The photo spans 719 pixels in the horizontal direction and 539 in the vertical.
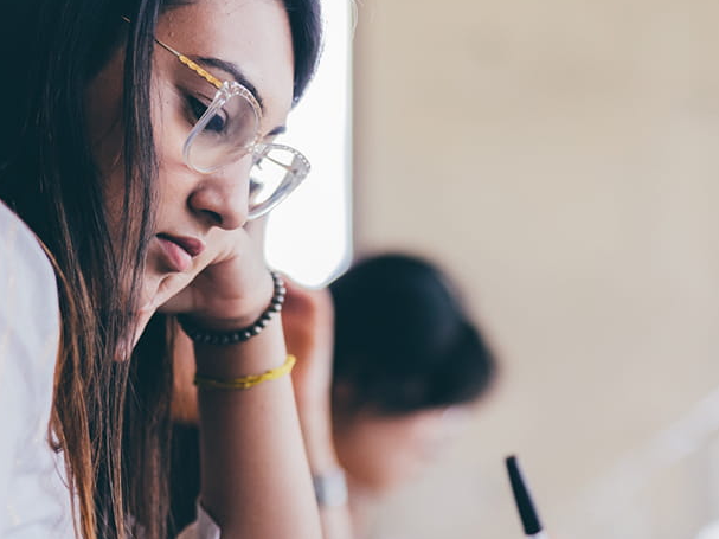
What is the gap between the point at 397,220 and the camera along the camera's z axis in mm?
4676

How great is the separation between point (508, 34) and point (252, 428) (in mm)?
3687

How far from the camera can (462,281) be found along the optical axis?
15.0 ft

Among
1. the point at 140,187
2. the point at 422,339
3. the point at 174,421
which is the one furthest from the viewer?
the point at 422,339

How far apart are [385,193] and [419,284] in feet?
8.99

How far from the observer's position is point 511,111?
4688 millimetres

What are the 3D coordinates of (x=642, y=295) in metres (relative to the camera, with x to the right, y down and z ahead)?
(0.83, 0.08, 4.64)

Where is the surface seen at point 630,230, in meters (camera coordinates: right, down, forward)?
(0.80, -0.12, 4.65)

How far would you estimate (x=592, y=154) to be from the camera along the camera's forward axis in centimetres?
467

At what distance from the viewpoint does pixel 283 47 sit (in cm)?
97

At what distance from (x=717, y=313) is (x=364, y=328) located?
282 centimetres

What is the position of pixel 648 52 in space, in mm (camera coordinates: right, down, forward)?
(856, -643, 4689)

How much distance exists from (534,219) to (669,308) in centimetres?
47

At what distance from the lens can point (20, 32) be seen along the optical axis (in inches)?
33.7

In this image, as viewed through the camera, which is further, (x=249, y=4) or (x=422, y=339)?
(x=422, y=339)

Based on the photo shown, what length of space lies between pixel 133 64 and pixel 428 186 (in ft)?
12.6

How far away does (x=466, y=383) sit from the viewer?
2.03 meters

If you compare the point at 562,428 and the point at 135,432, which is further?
the point at 562,428

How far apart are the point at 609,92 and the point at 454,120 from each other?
1.53 feet

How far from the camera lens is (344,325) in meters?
2.00

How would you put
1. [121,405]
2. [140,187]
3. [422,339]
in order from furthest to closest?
[422,339] > [121,405] > [140,187]

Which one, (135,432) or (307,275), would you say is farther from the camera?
(307,275)

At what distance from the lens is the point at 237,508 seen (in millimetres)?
1136
